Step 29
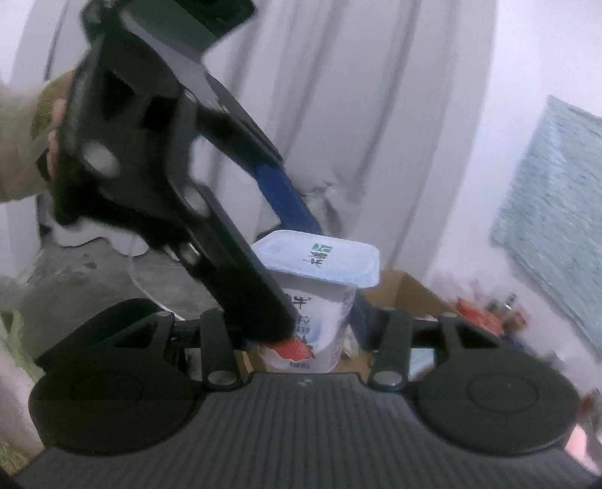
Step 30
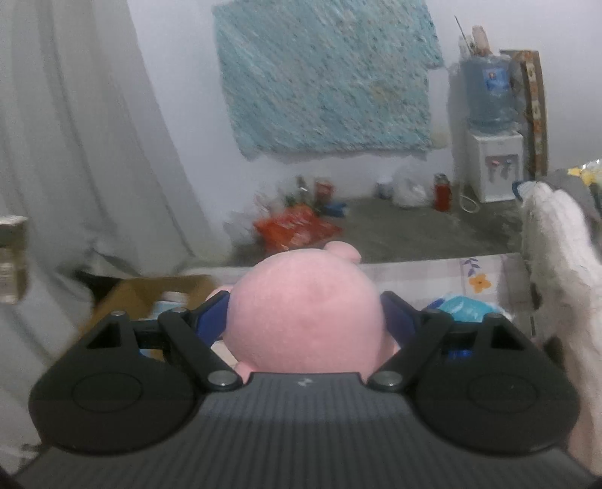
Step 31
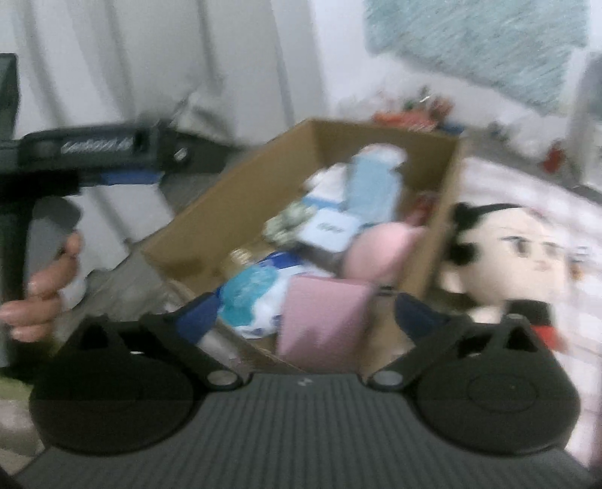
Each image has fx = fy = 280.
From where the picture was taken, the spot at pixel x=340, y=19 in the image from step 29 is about 112.9 cm away.
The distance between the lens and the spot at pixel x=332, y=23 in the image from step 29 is 113.5 cm.
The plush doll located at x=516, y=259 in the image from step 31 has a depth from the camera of 23.1 cm.
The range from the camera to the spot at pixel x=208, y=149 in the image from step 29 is 104.4 cm.
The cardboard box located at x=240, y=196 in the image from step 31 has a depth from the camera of 40.5 cm.
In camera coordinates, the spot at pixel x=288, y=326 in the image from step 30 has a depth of 12.0 cm.
